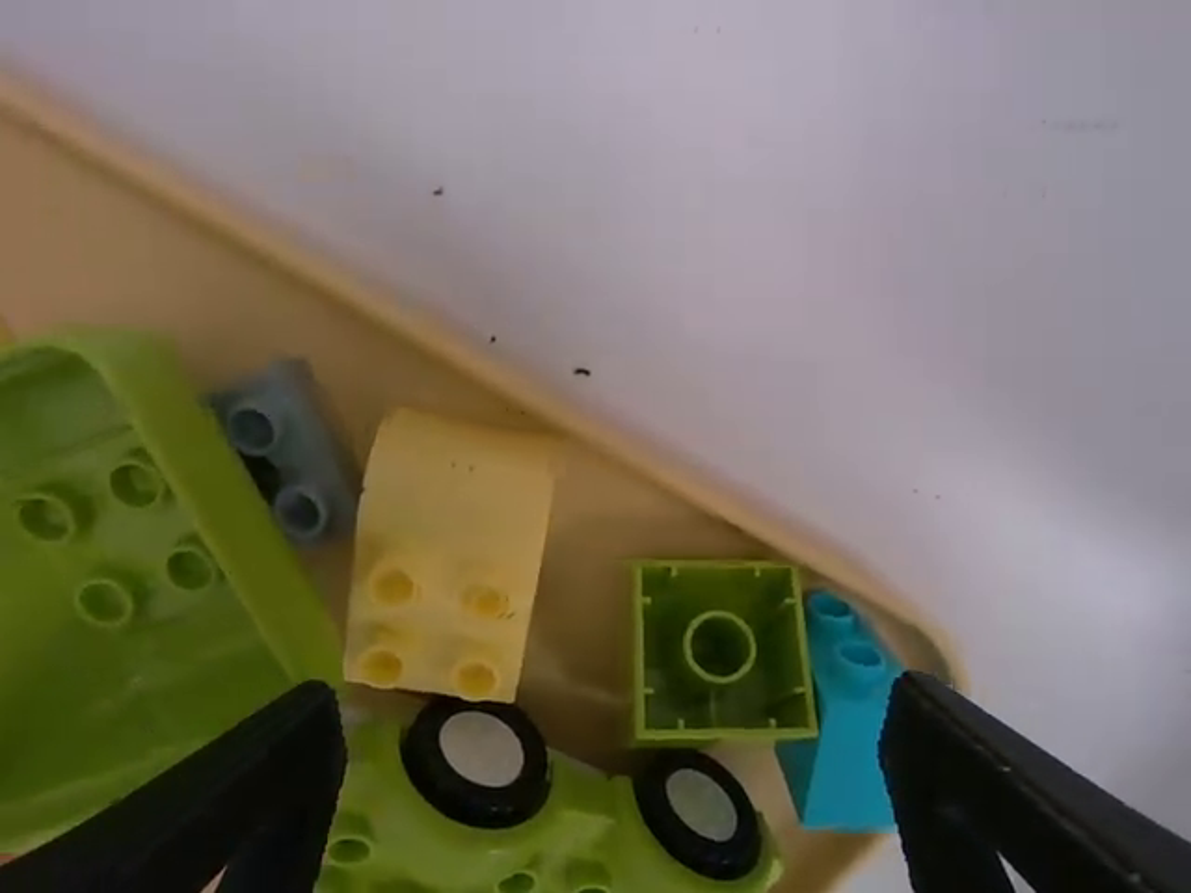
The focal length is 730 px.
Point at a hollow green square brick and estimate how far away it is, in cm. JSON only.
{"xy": [721, 653], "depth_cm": 13.9}
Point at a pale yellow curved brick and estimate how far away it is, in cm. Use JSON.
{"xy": [451, 551], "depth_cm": 12.3}
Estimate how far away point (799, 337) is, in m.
0.138
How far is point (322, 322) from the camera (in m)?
0.128
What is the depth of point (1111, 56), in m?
0.123
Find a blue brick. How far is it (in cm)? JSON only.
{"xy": [853, 717], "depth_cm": 12.6}
